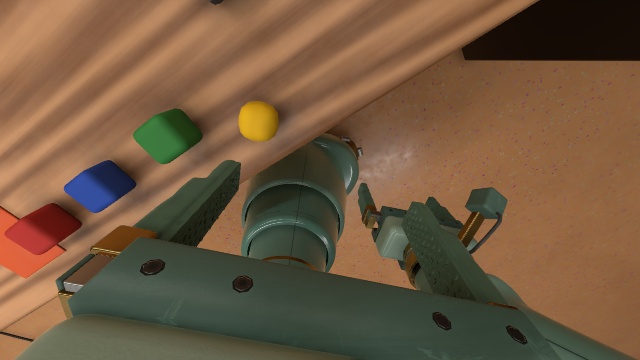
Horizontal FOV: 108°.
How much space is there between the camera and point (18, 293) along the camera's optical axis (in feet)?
1.529

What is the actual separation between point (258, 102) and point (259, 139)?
4.3 cm

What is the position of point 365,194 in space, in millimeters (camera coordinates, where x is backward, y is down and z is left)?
(-347, 22, -68)

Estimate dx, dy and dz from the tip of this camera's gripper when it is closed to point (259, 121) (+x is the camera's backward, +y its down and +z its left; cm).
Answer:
(-11.7, -7.7, 7.3)

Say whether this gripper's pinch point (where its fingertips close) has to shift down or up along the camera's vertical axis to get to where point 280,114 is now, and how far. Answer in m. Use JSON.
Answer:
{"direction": "up", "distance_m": 0.097}

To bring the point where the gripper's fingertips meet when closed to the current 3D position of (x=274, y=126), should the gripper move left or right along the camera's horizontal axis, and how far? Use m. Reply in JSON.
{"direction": "left", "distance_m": 0.058}

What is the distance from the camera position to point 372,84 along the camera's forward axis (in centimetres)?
29.5

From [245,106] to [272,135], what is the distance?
1.76 inches

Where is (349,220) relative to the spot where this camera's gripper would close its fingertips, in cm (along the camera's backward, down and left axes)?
(-120.3, 22.5, -16.7)

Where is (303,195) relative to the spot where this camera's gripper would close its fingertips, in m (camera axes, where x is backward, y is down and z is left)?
(-0.461, 0.031, 0.047)

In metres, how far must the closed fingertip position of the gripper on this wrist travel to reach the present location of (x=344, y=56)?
0.205

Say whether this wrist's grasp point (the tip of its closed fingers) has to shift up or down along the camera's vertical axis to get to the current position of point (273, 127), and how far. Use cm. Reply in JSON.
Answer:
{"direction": "up", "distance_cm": 7.3}

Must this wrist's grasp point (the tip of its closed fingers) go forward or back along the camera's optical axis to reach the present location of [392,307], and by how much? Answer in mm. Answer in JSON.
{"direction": "back", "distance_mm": 93}

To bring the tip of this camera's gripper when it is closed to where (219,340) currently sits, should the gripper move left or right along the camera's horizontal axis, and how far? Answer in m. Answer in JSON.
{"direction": "left", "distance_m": 0.022}

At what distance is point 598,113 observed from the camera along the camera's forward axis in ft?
3.566

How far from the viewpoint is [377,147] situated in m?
1.153

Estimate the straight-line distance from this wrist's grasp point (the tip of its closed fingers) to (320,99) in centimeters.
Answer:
18.8

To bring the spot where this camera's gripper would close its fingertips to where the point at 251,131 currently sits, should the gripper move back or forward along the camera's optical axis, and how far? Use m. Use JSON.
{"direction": "forward", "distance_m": 0.123}

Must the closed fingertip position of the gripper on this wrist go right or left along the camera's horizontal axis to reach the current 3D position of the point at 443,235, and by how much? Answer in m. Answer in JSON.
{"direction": "right", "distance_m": 0.060}

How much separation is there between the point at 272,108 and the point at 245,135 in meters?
0.046
